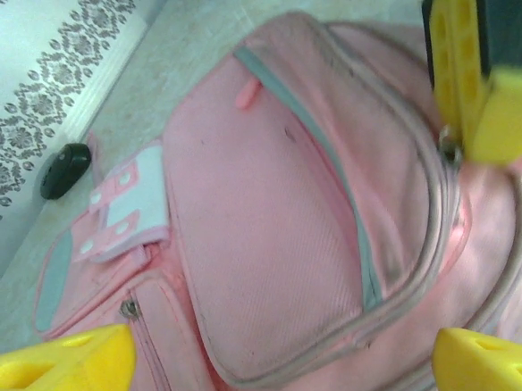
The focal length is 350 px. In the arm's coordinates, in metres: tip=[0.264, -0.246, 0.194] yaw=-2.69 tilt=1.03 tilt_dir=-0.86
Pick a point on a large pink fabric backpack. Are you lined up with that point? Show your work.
Large pink fabric backpack: at (268, 223)
Going straight down, the gripper lands at: (350, 374)
Gap right in the picture ≈ -0.035 m
Gap up in the picture ≈ 0.076 m
Picture right, in the arm's axes = (cos(yaw), sin(yaw)) = (cos(-2.69), sin(-2.69)) = (-0.900, -0.436)
Picture up, in the arm's axes = (-sin(yaw), cos(yaw)) = (0.436, -0.900)
Move = gap right * picture right + gap up * picture up = -0.035 * (-0.900, -0.436) + 0.076 * (0.436, -0.900) = (0.065, -0.053) m
New position = tip + move = (0.264, -0.246) + (0.065, -0.053) = (0.329, -0.299) m
Length of the move = sqrt(0.065^2 + (-0.053)^2) = 0.084 m
Lined up (within 0.02 m)? 0.084 >= 0.02, so no
